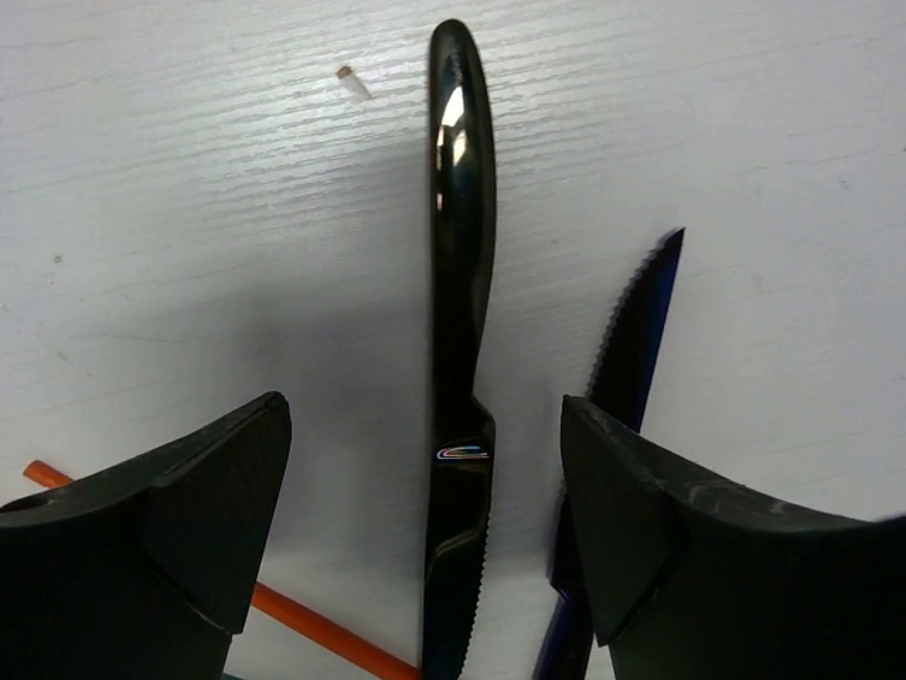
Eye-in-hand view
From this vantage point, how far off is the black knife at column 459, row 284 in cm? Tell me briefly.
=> Roughly 14.5 cm from the viewpoint.
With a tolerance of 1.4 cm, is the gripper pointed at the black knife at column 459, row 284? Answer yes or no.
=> No
